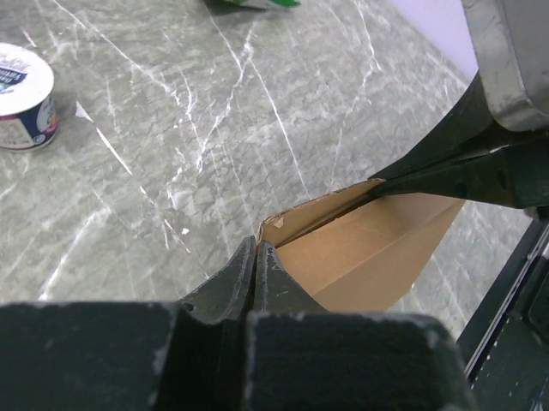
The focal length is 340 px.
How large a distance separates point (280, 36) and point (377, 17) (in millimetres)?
233

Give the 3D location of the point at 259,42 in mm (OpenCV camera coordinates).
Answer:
(-19, -231, 466)

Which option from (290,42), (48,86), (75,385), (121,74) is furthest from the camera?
(290,42)

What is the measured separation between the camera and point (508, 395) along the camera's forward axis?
0.335 m

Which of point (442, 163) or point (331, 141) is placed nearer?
point (442, 163)

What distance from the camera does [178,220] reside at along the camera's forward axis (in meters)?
0.314

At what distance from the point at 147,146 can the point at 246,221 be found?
0.125 m

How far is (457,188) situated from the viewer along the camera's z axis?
0.151 meters

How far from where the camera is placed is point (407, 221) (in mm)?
207

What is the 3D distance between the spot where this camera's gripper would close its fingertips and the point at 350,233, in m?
0.063

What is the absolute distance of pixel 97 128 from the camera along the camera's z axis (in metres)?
0.329

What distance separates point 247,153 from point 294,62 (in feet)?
0.607

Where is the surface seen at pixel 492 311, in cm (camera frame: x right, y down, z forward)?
(25.4, 12.0, 38.4)

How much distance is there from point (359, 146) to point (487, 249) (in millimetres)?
208

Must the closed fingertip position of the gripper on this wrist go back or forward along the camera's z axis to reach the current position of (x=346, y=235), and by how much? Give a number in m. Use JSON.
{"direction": "forward", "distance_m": 0.038}

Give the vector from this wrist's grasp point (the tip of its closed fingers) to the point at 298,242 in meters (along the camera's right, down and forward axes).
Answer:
(0.019, 0.001, 0.026)

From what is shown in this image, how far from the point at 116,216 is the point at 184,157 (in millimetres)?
89

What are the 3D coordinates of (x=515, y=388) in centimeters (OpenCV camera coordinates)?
(24.8, 18.6, 34.1)

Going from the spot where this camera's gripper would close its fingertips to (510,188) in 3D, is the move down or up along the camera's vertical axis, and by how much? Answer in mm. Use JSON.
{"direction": "up", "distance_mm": 24}

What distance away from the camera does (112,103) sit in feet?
1.141

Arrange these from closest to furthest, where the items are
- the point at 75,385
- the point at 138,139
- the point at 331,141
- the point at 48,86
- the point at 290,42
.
the point at 75,385, the point at 48,86, the point at 138,139, the point at 331,141, the point at 290,42

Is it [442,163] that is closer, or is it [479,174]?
[479,174]

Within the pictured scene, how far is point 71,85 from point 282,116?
9.11 inches

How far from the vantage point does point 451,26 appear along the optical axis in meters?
0.619

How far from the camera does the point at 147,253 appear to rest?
29.2 cm

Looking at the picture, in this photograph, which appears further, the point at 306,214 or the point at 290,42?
the point at 290,42

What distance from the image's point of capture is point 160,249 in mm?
296
